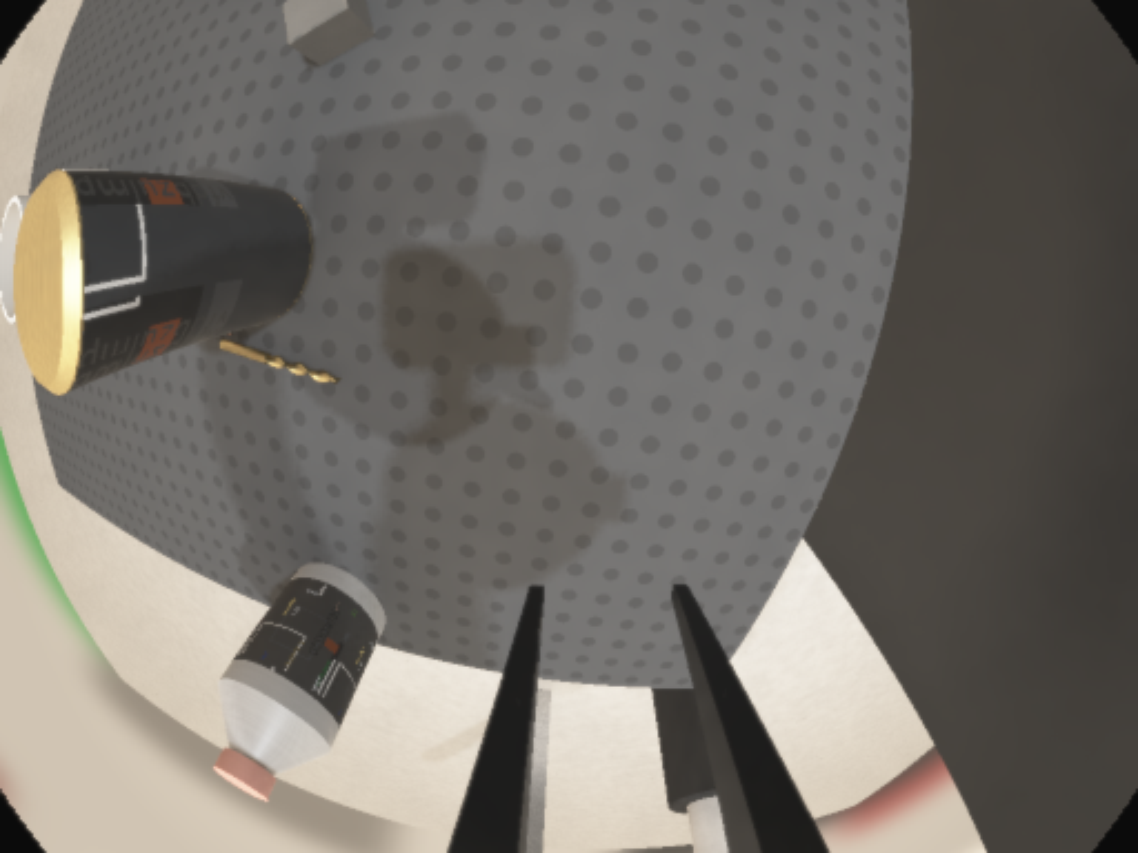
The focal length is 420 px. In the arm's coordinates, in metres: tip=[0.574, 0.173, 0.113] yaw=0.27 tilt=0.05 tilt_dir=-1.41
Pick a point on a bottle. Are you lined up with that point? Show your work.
Bottle: pixel (296, 676)
Spot straight below the gripper: (593, 439)
Error right in the picture ~ -0.138 m
Error up in the picture ~ -0.095 m
Picture right, in the arm's axes = (cos(yaw), sin(yaw)) = (cos(0.27), sin(0.27)) = (0.964, 0.267)
Picture up, in the arm's axes = (-sin(yaw), cos(yaw)) = (-0.267, 0.964)
Move = error right * picture right + error up * picture up = -0.138 * (0.964, 0.267) + (-0.095) * (-0.267, 0.964) = (-0.108, -0.128) m
Target = tip + move = (0.574, 0.173) + (-0.108, -0.128) = (0.466, 0.045) m
Length of the move = sqrt((-0.108)**2 + (-0.128)**2) = 0.167 m
Lined up (within 0.02 m)? 0.167 >= 0.02, so no
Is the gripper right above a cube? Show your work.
Cube: pixel (330, 29)
Spot straight below the gripper: (593, 439)
Error right in the picture ~ -0.114 m
Error up in the picture ~ 0.189 m
Picture right, in the arm's axes = (cos(yaw), sin(yaw)) = (cos(0.27), sin(0.27)) = (0.964, 0.267)
Picture up, in the arm's axes = (-sin(yaw), cos(yaw)) = (-0.267, 0.964)
Move = error right * picture right + error up * picture up = -0.114 * (0.964, 0.267) + 0.189 * (-0.267, 0.964) = (-0.160, 0.152) m
Target = tip + move = (0.574, 0.173) + (-0.160, 0.152) = (0.414, 0.325) m
Length of the move = sqrt((-0.160)**2 + 0.152**2) = 0.221 m
Lined up (within 0.02 m)? 0.221 >= 0.02, so no
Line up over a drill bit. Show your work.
Drill bit: pixel (276, 360)
Spot straight below the gripper: (593, 439)
Error right in the picture ~ -0.154 m
Error up in the picture ~ 0.039 m
Picture right, in the arm's axes = (cos(yaw), sin(yaw)) = (cos(0.27), sin(0.27)) = (0.964, 0.267)
Picture up, in the arm's axes = (-sin(yaw), cos(yaw)) = (-0.267, 0.964)
Move = error right * picture right + error up * picture up = -0.154 * (0.964, 0.267) + 0.039 * (-0.267, 0.964) = (-0.159, -0.004) m
Target = tip + move = (0.574, 0.173) + (-0.159, -0.004) = (0.415, 0.169) m
Length of the move = sqrt((-0.159)**2 + (-0.004)**2) = 0.159 m
Lined up before moving (within 0.02 m)? 0.159 >= 0.02, so no
